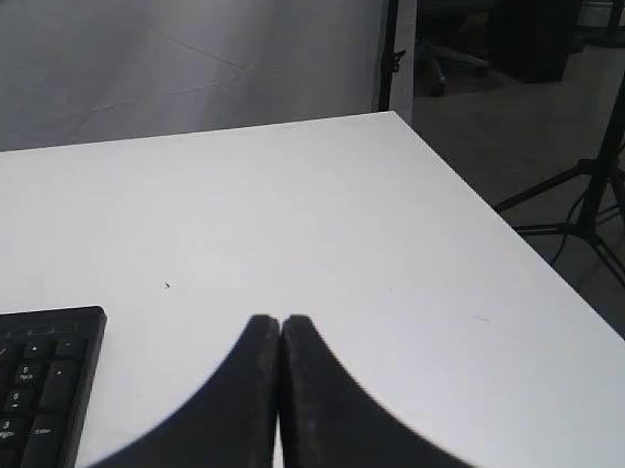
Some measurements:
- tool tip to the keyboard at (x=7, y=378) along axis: 16.0 cm
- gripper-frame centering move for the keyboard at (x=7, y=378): 15.0 cm to the left, 11.2 cm down
